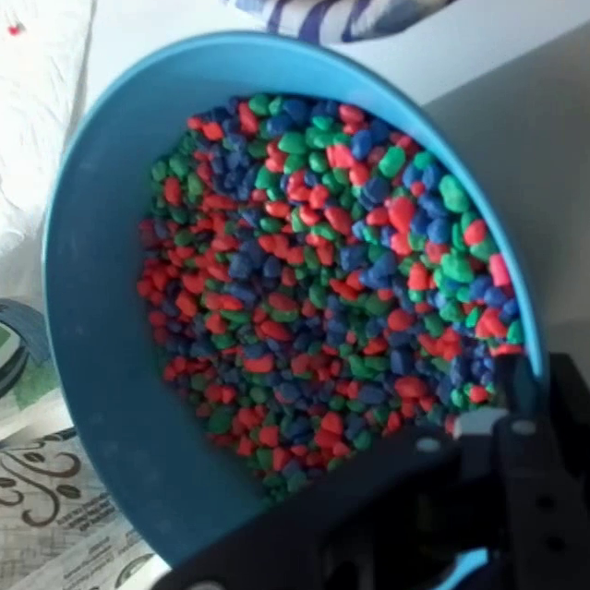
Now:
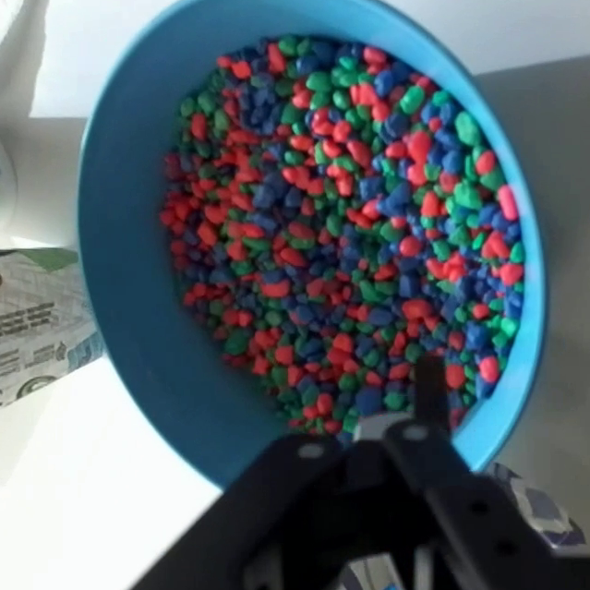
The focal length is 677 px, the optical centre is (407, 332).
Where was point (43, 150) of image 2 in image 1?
hidden
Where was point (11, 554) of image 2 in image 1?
out of view
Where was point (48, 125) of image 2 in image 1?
hidden
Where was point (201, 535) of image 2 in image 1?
on the gripper
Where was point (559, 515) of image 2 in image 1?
out of view
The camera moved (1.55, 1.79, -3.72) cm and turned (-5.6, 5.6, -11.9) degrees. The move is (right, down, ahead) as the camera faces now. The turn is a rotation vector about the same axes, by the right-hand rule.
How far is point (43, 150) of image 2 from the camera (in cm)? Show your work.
Match in image 1: hidden, so can't triangulate
Estimated depth ≈ 34.3 cm
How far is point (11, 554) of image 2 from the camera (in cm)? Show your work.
Match in image 1: out of view, so can't triangulate
Estimated depth ≈ 46.4 cm
